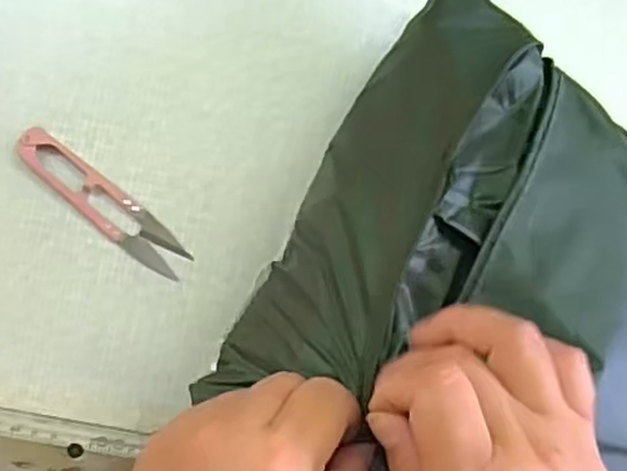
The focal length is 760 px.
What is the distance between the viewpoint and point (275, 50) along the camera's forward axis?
0.408 metres

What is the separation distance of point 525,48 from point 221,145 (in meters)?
0.155

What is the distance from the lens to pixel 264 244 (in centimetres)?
39.7

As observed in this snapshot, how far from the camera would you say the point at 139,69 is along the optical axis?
0.395 meters

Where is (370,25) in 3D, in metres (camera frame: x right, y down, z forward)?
(0.030, -0.111, 0.413)

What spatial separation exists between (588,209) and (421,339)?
10.4 cm

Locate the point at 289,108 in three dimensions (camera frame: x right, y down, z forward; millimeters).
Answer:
(-13, -67, 406)

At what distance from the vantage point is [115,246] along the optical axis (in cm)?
38.9

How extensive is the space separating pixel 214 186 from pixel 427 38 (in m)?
0.128

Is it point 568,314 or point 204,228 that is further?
point 204,228

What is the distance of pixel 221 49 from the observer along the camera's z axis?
402 mm

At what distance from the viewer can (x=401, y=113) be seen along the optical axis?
0.334 meters

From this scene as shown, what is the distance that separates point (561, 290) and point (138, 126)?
224mm

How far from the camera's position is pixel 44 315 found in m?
0.383

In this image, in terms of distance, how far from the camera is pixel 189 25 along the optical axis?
40.0cm

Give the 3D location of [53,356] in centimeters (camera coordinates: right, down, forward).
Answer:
(-13.5, 6.3, 38.2)

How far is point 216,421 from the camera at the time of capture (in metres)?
0.259

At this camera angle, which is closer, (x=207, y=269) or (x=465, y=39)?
(x=465, y=39)

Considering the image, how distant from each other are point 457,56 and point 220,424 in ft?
0.613

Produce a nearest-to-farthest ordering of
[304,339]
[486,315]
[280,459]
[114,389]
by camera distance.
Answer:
[280,459] → [486,315] → [304,339] → [114,389]

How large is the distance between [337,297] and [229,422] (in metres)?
0.077

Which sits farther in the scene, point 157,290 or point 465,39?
point 157,290

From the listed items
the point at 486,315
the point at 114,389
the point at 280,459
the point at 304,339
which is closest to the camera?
the point at 280,459
